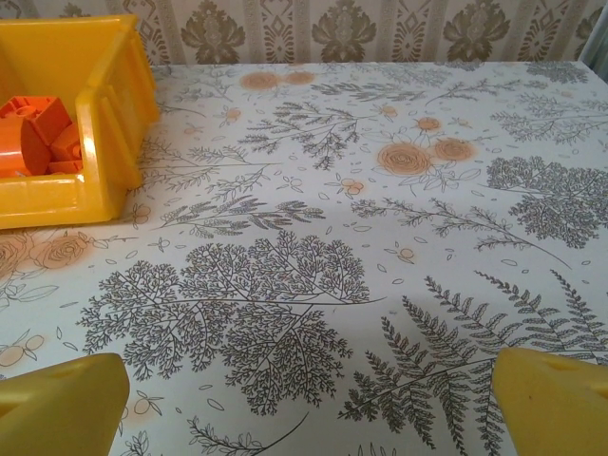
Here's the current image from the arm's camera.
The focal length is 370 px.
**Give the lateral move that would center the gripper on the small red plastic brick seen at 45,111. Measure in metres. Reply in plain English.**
Measured left/right from the fingertips, the small red plastic brick seen at 45,111 sits 0.173 m to the left.

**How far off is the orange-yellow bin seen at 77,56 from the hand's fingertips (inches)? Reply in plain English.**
The orange-yellow bin seen at 77,56 is located 12.9 in from the end effector's fingertips.

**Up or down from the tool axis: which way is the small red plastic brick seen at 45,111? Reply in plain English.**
To aim directly at the small red plastic brick seen at 45,111, the end effector must shift, in its own frame, up.

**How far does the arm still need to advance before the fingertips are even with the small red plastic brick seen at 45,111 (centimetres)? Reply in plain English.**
The approach depth from the fingertips to the small red plastic brick seen at 45,111 is about 18.4 cm.

